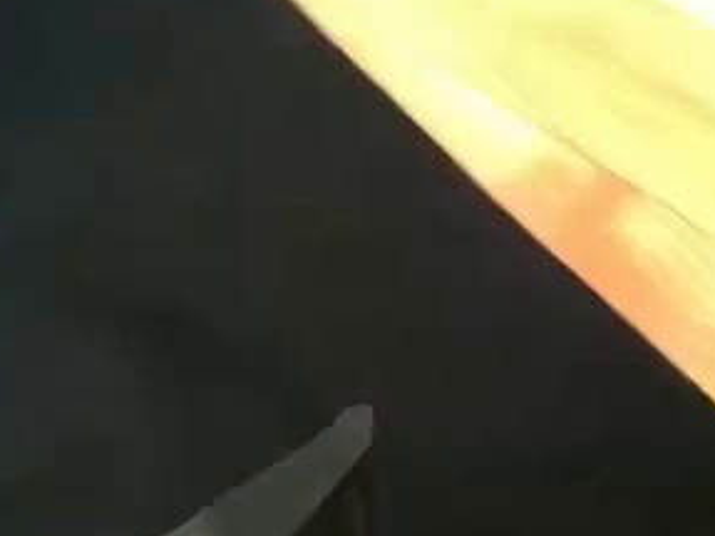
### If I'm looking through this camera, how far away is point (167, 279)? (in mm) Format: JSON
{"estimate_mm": 203}

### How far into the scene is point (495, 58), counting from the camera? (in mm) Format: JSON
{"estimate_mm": 203}

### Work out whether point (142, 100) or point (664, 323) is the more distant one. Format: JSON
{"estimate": "point (142, 100)"}

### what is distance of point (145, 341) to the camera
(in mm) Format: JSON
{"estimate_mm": 195}

